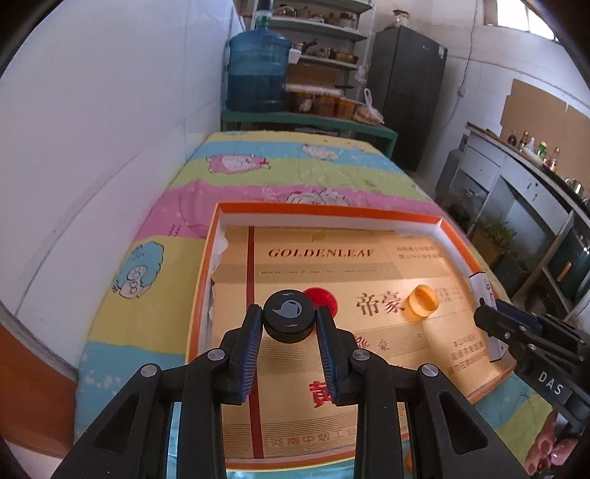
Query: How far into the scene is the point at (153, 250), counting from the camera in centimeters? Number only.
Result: 20.8
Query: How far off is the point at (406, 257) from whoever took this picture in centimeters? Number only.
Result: 24.2
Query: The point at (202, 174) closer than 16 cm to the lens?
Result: no
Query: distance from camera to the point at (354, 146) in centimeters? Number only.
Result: 59.3
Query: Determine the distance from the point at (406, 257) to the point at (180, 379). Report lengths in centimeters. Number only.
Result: 25.1
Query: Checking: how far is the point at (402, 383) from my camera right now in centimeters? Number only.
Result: 6.5
